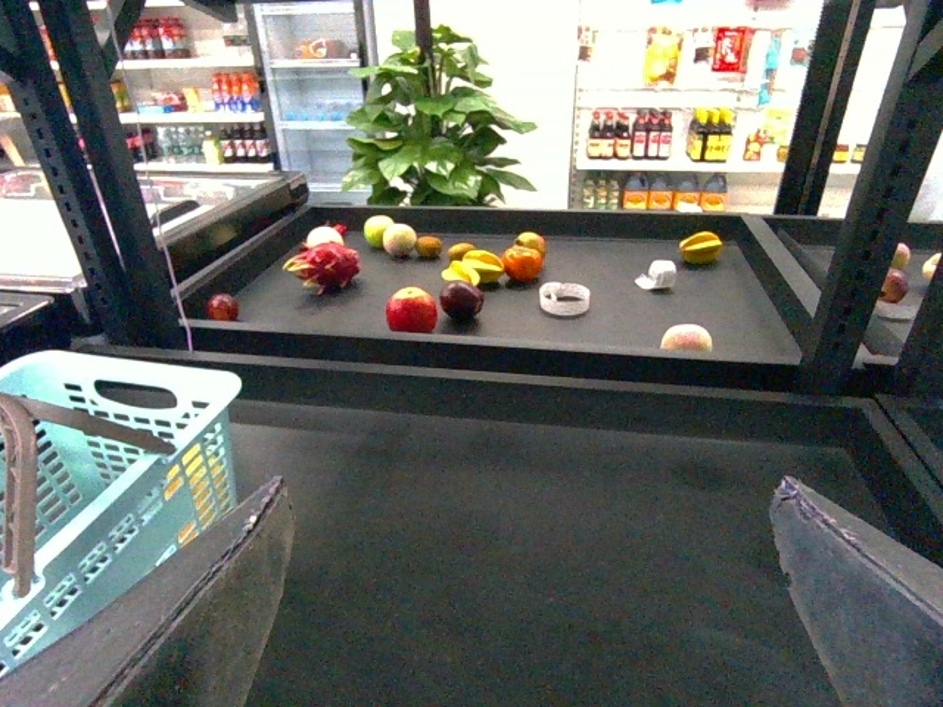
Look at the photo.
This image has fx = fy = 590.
Width-wise, the red fruit at pixel (326, 265) comes in at 9.5 cm.
The length of the red fruit at pixel (326, 265) is about 14.2 cm.
Going straight from the black frame post at pixel (908, 124) to the red apple at pixel (410, 308) covers 74.3 cm.
